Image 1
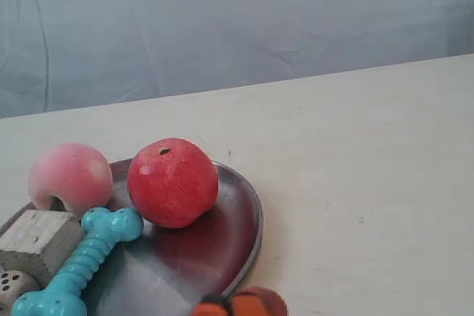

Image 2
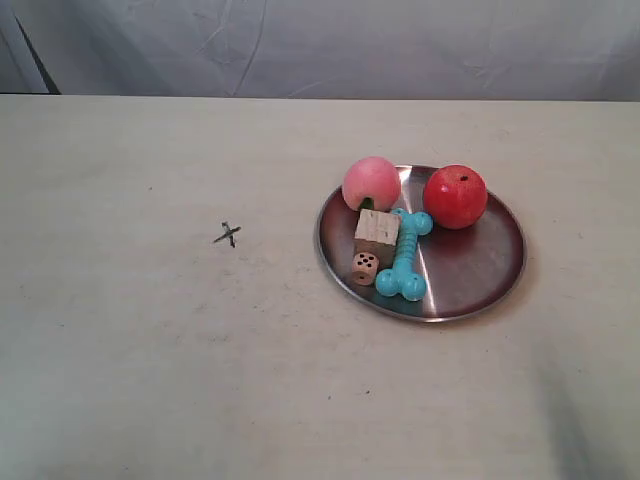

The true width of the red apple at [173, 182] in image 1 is 7.9 centimeters.
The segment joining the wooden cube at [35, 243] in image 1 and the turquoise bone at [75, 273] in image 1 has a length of 3.9 centimeters.
